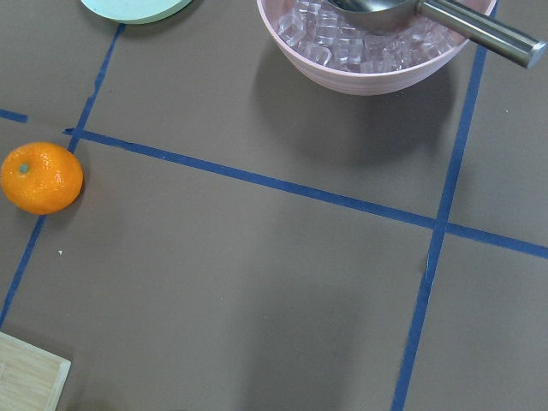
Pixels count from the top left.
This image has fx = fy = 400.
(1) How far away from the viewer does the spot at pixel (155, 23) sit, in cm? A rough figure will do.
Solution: 46
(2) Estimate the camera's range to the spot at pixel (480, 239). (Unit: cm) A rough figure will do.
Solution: 36
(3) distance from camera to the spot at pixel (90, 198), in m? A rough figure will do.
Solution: 0.43
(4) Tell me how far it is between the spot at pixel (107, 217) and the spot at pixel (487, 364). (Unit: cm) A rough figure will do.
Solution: 39
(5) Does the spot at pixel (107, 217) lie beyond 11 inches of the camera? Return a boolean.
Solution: true
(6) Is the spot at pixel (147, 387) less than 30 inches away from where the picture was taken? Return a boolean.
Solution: true
